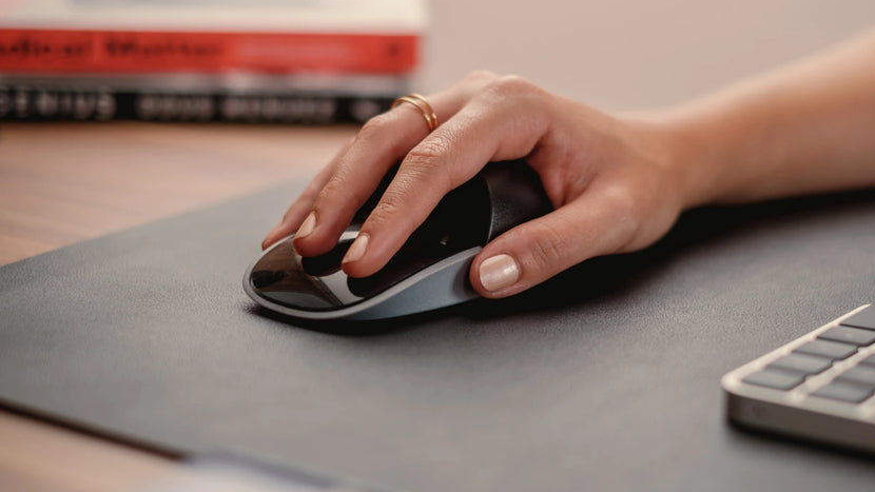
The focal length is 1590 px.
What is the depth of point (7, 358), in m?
0.445
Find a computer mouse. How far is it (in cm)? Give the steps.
Location: (411, 264)
Opposite edges: (267, 308), (545, 197)
Span in the image = sqrt((545 - 267)^2 + (308 - 197)^2) = 299 px
Actual span ≈ 9.3 cm
Depth = focal length * actual span / span in the image = 1590 * 9.3 / 299 = 49.5 cm
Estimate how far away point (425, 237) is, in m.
0.506
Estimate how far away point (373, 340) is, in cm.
46.5
